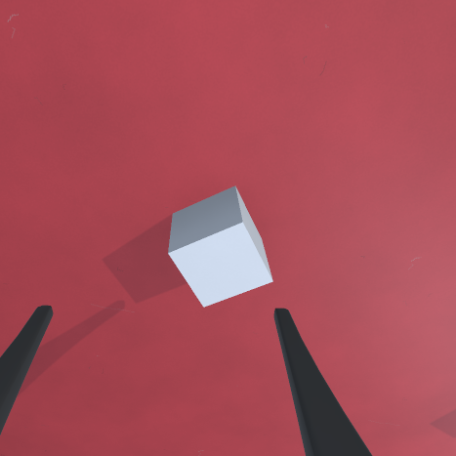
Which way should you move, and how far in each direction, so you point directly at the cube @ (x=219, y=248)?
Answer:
right: 1.9 centimetres and up: 0.6 centimetres
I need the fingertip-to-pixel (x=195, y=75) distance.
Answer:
8.7 centimetres
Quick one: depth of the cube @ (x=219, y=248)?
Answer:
14.4 centimetres
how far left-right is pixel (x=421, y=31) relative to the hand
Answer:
right: 9.1 centimetres
